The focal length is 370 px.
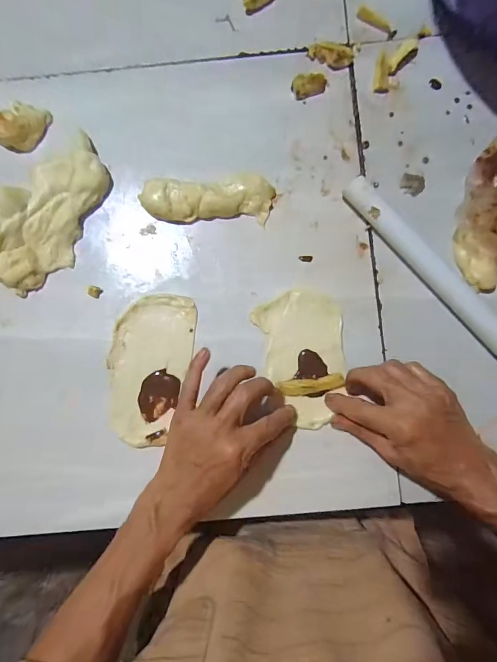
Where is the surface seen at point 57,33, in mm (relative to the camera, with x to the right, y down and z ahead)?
(-270, -421, 517)

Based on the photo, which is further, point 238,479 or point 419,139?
point 419,139

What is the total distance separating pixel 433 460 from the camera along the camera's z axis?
1.000 ft

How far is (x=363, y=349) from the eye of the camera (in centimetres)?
37.9

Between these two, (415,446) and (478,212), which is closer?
(415,446)

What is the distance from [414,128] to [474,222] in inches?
4.92

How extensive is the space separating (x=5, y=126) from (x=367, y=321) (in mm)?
439

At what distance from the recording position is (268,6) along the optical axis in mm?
421

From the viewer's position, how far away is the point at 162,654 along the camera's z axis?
278 mm

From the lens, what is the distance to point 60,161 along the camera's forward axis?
15.62 inches

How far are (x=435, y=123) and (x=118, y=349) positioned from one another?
0.42 meters

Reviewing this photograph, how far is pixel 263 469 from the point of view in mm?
352

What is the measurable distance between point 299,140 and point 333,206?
84 mm

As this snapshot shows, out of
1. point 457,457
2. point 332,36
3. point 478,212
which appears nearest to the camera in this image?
point 457,457

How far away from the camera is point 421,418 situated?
311mm

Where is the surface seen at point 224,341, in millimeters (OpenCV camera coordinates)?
(-26, 11, 383)

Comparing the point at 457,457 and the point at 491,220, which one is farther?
the point at 491,220

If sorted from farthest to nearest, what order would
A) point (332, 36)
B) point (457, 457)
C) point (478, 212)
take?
point (332, 36), point (478, 212), point (457, 457)

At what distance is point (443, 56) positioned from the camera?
1.301ft

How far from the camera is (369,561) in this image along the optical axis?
0.33 meters

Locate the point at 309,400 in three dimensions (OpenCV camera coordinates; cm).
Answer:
(6.3, 7.1, 37.7)

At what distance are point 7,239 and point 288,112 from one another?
0.33 metres

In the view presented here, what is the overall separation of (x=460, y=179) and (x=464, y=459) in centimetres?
28.7
